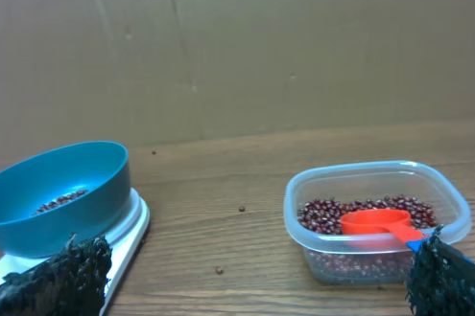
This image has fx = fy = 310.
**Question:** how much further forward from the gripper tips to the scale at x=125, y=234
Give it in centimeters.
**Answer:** Around 21.3 cm forward.

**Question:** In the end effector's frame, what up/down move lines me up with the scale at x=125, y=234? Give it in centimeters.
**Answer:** You'd move 17.8 cm down.

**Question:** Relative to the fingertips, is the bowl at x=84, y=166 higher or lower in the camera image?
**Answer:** In the camera image, the bowl at x=84, y=166 appears higher than the fingertips.

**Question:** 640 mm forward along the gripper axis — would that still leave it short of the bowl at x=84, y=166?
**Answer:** Nope

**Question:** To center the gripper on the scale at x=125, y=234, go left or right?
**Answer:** Looks like left.

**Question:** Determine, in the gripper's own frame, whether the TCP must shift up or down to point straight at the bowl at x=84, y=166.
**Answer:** You'd move down.

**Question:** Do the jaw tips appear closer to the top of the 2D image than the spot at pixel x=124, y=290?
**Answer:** Yep.

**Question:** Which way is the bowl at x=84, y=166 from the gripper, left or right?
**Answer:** Easy: left.

